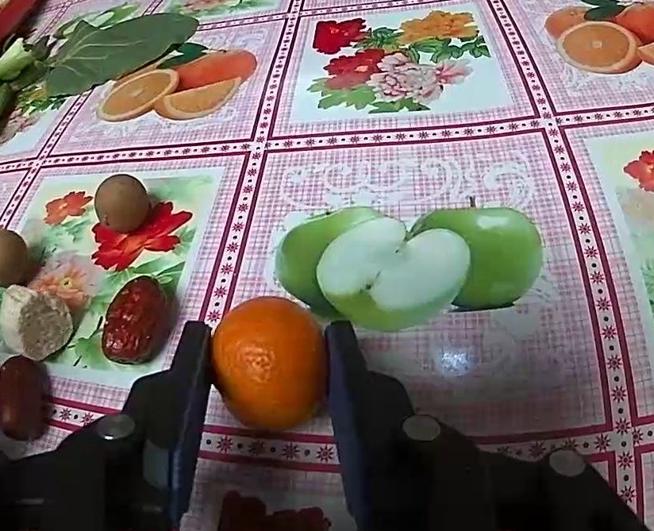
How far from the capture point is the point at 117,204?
0.17m

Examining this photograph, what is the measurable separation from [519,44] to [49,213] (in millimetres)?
236

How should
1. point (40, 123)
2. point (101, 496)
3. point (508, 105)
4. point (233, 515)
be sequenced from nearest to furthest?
point (101, 496)
point (233, 515)
point (508, 105)
point (40, 123)

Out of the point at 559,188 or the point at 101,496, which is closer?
the point at 101,496

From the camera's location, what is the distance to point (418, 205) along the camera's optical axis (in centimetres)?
16.7

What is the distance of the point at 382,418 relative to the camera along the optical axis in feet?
0.29

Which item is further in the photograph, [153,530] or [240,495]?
[240,495]

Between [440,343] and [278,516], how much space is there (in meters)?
0.06

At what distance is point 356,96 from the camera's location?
0.681 ft

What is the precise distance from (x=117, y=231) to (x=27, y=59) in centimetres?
19.5

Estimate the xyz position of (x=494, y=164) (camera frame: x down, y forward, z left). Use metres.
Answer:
(-0.035, 0.169, -0.062)

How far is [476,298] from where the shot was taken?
0.464 ft

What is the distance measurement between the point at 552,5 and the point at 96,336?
269 millimetres

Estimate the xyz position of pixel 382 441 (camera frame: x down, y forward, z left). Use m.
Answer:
(0.031, 0.082, -0.010)

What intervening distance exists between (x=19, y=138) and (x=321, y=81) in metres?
0.18

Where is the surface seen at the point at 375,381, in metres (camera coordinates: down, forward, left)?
(0.024, 0.098, -0.010)

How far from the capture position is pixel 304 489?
0.12 m

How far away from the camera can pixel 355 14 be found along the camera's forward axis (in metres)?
0.26

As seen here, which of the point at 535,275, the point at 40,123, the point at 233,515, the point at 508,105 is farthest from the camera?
the point at 40,123

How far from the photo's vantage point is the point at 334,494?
11.6 centimetres

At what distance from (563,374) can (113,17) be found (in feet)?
1.27

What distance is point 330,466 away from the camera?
0.12 metres

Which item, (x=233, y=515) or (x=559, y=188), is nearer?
(x=233, y=515)
